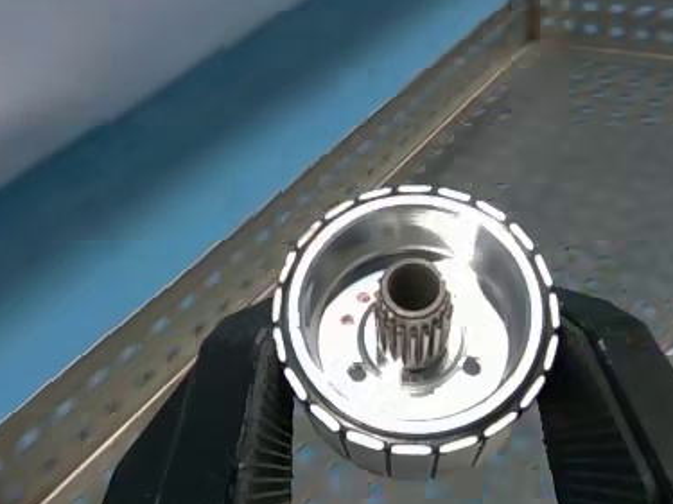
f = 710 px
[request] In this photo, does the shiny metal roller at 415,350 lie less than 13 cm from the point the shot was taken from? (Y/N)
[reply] Y
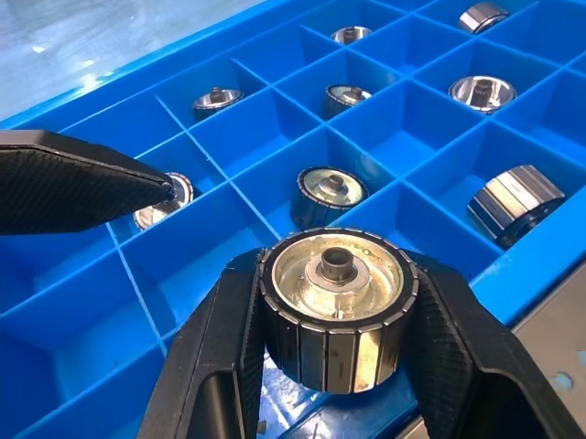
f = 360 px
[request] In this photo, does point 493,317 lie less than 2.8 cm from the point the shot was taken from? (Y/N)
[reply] N
